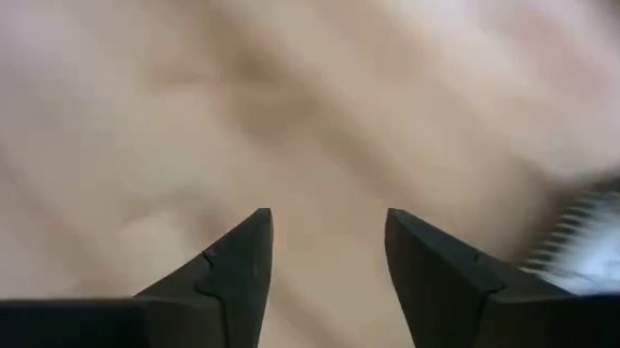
Looking at this photo, what's the depth of the point at [74, 147], in inches? Digits only.
Answer: 8.5
Looking at this photo, what's the depth of the point at [372, 207], in inches? Digits only.
Answer: 9.3
Looking at this photo, what's the depth of the point at [384, 5], in inches? Digits only.
Answer: 9.5
